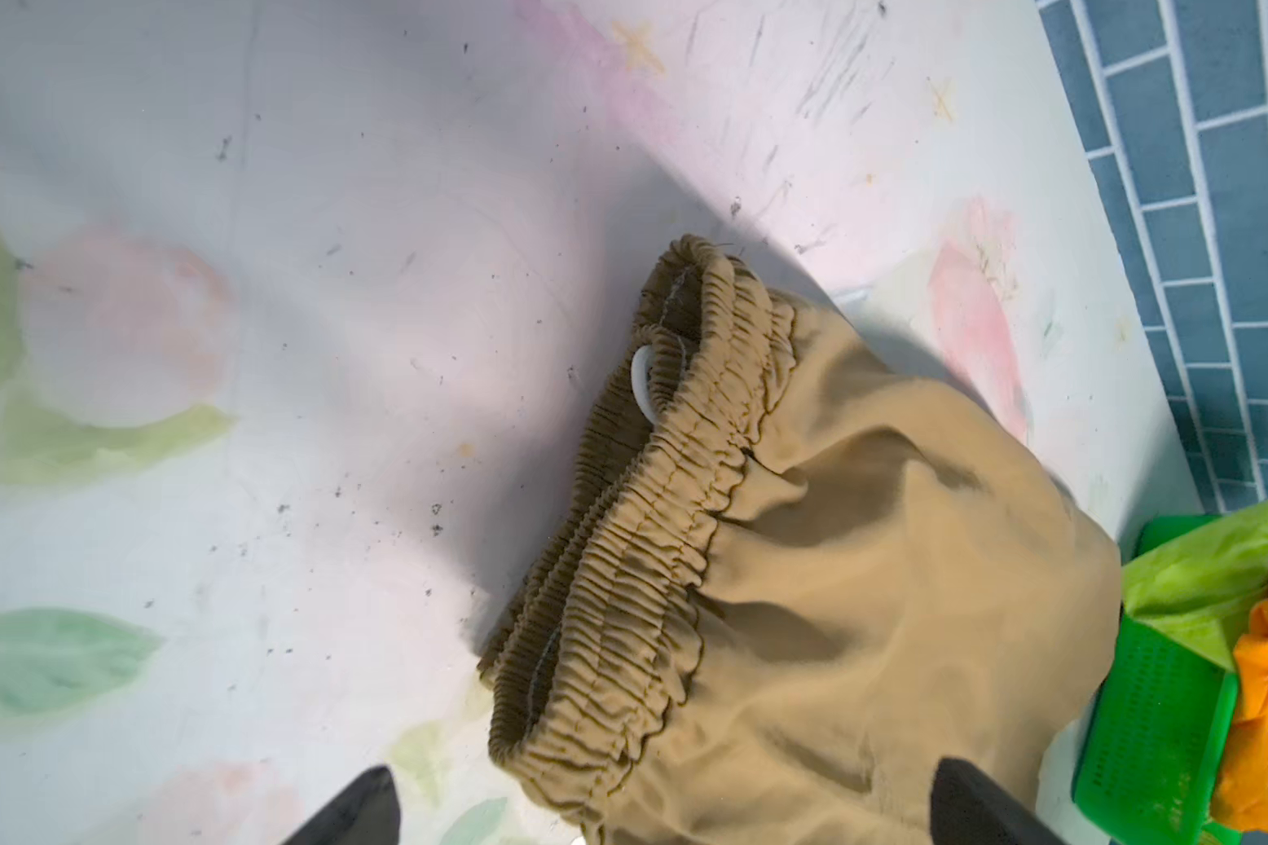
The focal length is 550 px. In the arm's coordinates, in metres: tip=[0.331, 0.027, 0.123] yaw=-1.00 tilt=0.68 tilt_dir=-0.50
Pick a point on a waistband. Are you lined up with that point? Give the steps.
Waistband: at (588, 664)
Going straight down, the gripper lands at: (462, 578)
Offset right in the image ≈ 0.017 m
Offset up in the image ≈ -0.010 m
Image right, in the arm's axes = (cos(yaw), sin(yaw)) = (cos(-1.00), sin(-1.00)) = (0.540, -0.841)
Image up, in the arm's axes = (-sin(yaw), cos(yaw)) = (0.841, 0.540)
Move = offset right × image right + offset up × image up = 0.017 × (0.540, -0.841) + (-0.010) × (0.841, 0.540) = (0.001, -0.020) m
New position = tip + move = (0.331, 0.027) + (0.001, -0.020) = (0.332, 0.007) m
Distance to move = √(0.001² + (-0.020)²) = 0.02002 m
Lined up (within 0.02 m)? 0.02002 ≥ 0.02, so no
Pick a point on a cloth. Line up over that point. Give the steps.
Cloth: at (816, 603)
Going straight down, the gripper lands at: (462, 578)
Offset right in the image ≈ 0.115 m
Offset up in the image ≈ -0.017 m
Image right, in the arm's axes = (cos(yaw), sin(yaw)) = (cos(-1.00), sin(-1.00)) = (0.540, -0.841)
Image up, in the arm's axes = (-sin(yaw), cos(yaw)) = (0.841, 0.540)
Move = offset right × image right + offset up × image up = 0.115 × (0.540, -0.841) + (-0.017) × (0.841, 0.540) = (0.048, -0.106) m
New position = tip + move = (0.331, 0.027) + (0.048, -0.106) = (0.379, -0.079) m
Distance to move = √(0.048² + (-0.106)²) = 0.116 m
Lined up before the move (within 0.02 m)? 0.116 ≥ 0.02, so no
